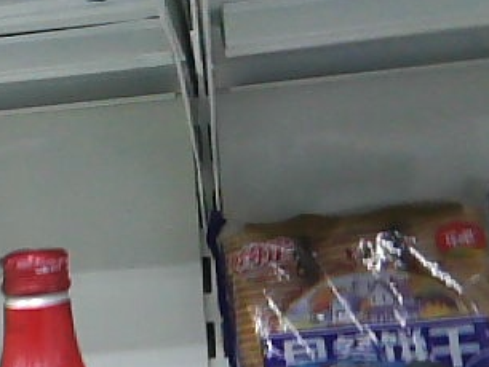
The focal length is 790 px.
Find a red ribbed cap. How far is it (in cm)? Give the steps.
Position in the image: (32, 272)
Edges: (4, 274), (68, 270)
Span in the image = √((68 − 4)² + (274 − 270)²) = 64 px
Real span ≈ 2.6 cm
Distance from the camera = focal length × real span ÷ span in the image = 790 × 2.6 ÷ 64 = 32.1 cm
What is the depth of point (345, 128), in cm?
58.0
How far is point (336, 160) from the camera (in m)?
0.581
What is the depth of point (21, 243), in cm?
61.8
